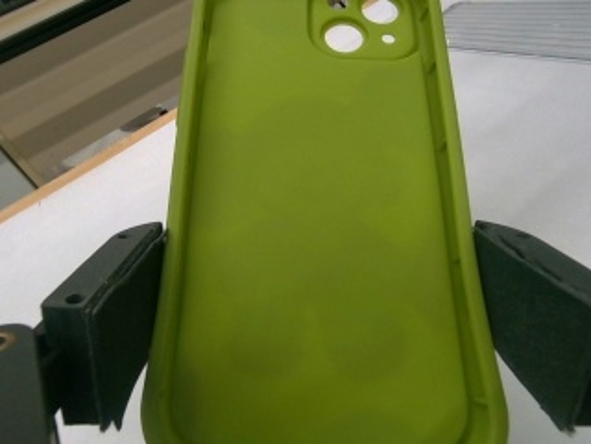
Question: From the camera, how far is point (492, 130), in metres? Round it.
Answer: 0.25 metres.

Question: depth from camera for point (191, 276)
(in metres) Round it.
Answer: Its depth is about 0.09 metres.

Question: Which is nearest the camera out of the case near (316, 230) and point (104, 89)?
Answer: Going with the case near (316, 230).

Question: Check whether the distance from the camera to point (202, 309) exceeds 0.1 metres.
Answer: nope

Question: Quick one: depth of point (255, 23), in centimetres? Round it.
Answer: Around 12 centimetres.

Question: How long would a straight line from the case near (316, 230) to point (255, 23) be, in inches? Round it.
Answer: About 3 inches apart.

